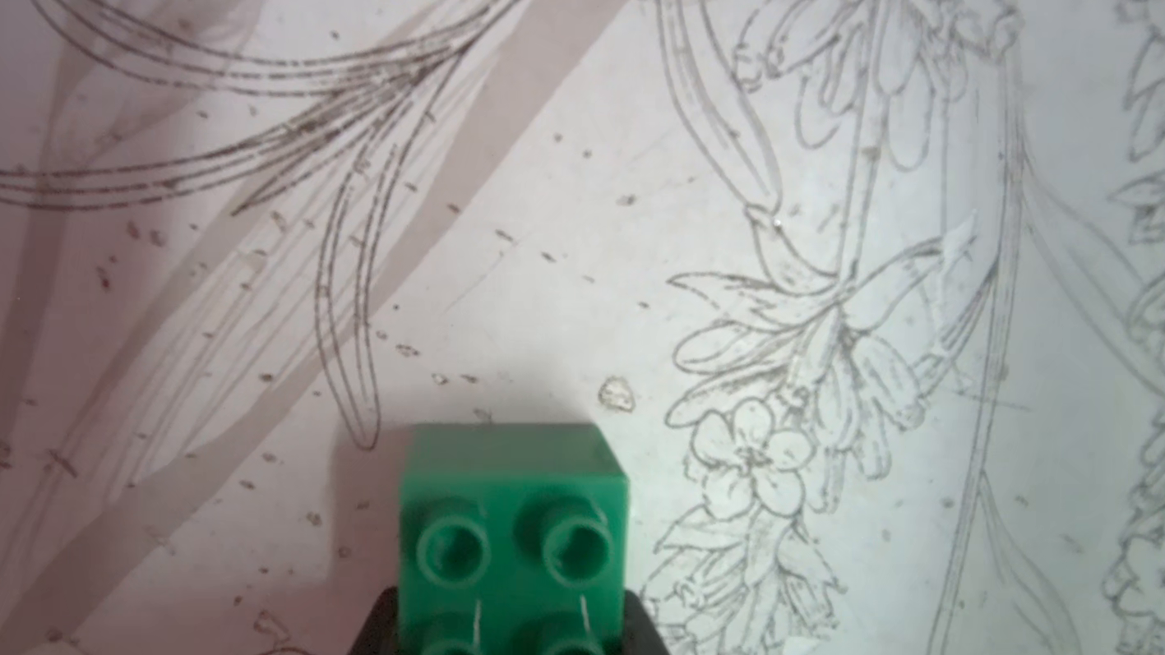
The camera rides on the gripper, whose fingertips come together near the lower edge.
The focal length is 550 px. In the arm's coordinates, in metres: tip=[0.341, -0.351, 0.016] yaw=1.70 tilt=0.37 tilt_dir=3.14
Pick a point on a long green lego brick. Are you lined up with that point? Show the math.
Long green lego brick: at (513, 578)
Spot straight below the gripper: (511, 623)
Error right in the picture ≈ 0.000 m
Error up in the picture ≈ 0.016 m
Picture right, in the arm's axes = (cos(yaw), sin(yaw)) = (cos(1.70), sin(1.70)) = (-0.129, 0.992)
Picture up, in the arm's axes = (-sin(yaw), cos(yaw)) = (-0.992, -0.129)
Move = error right × picture right + error up × picture up = 0.000 × (-0.129, 0.992) + 0.016 × (-0.992, -0.129) = (-0.016, -0.002) m
New position = tip + move = (0.341, -0.351) + (-0.016, -0.002) = (0.325, -0.353) m
Length of the move = √((-0.016)² + (-0.002)²) = 0.016 m
Lined up (within 0.02 m)? 0.016 < 0.02, so yes
